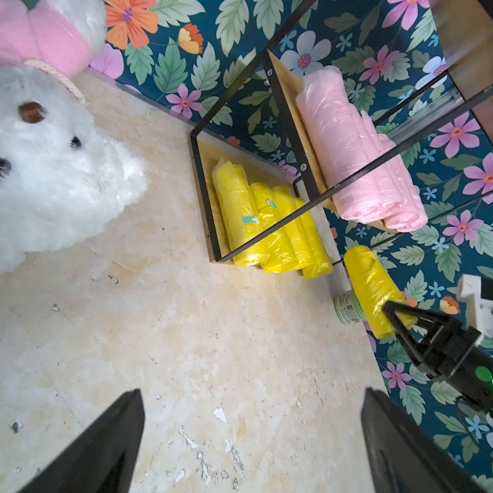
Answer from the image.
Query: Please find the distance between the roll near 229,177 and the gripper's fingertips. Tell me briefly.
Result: 33.9cm, roughly.
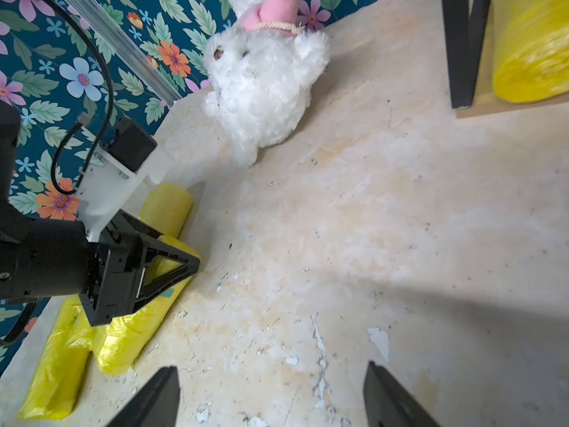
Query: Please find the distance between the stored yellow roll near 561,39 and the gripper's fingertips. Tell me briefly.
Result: 21.4cm, roughly.
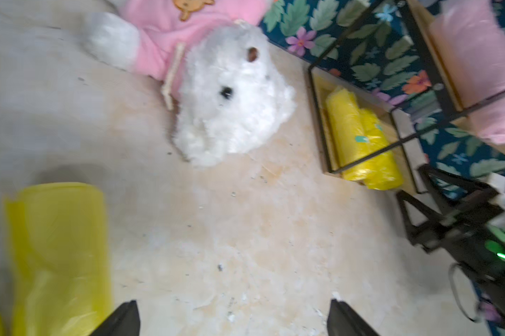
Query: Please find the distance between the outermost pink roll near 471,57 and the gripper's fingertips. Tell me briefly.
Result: 34.6cm, roughly.
